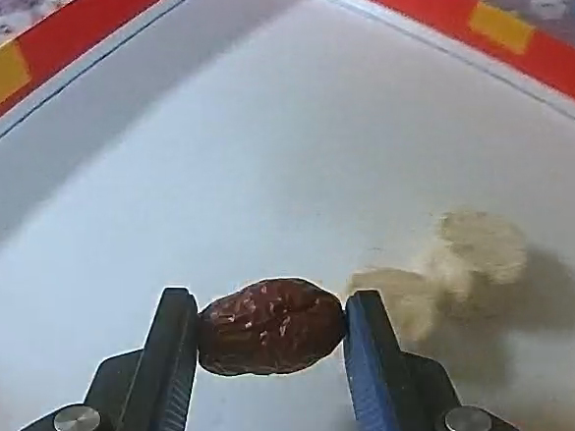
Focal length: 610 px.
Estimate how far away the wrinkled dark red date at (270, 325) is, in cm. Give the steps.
Physical size: about 1.9 cm
Endpoints: (270, 279), (272, 375)
Size in pixels = sqrt((272 - 270)^2 + (375 - 279)^2) = 96 px
Distance = focal length * physical size / size in pixels = 610 * 1.9 / 96 = 12.1 cm
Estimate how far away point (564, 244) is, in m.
0.176
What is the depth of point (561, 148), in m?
0.202
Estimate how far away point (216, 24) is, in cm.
23.1
